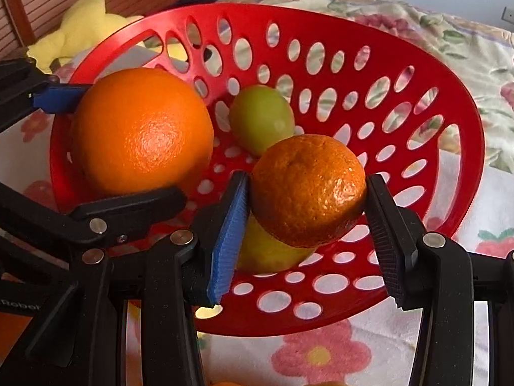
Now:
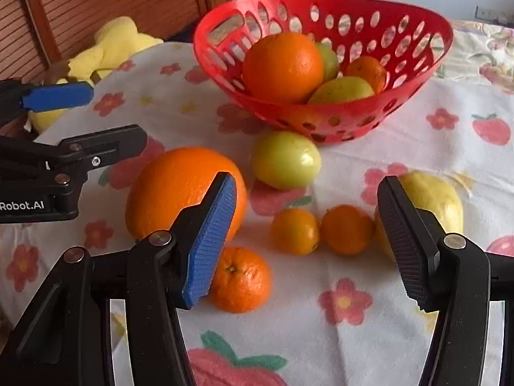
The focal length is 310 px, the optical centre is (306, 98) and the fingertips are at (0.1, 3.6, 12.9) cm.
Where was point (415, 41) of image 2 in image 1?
[417, 118]
